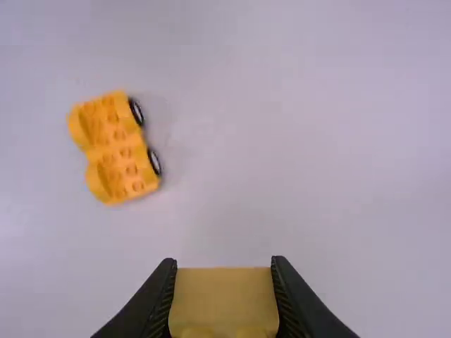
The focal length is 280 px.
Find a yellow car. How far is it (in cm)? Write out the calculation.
Location: (124, 170)
Opposite edges: (98, 98), (131, 199)
Apparent size = √((131 - 98)² + (199 - 98)²) = 106 px
Actual size ≈ 9.0 cm
Distance = focal length × actual size / apparent size = 280 × 9.0 / 106 = 23.8 cm
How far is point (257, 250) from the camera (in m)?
0.26
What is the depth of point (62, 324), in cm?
25.1
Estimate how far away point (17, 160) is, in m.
0.25
